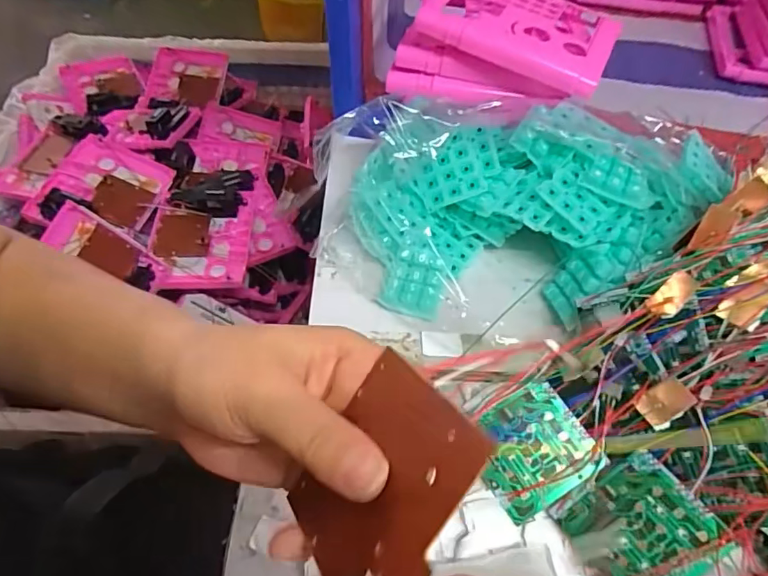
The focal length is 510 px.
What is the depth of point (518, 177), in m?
0.35
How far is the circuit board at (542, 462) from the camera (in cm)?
34.1
